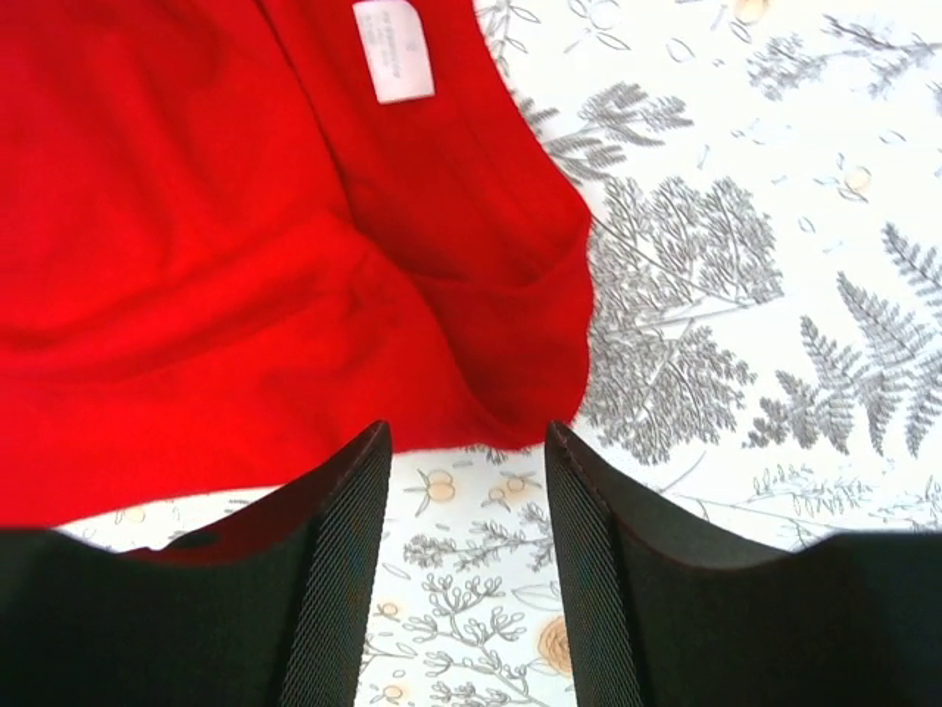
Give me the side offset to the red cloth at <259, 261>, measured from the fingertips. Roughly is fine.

About 7 cm left.

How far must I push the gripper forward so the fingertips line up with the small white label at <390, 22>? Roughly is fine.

Still 9 cm.

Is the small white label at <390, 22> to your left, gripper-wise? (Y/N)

Y

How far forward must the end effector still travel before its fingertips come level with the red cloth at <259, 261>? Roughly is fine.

7 cm in the pointing direction.

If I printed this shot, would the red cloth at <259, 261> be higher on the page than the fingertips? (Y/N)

Y.

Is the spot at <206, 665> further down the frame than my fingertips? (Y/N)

Y.

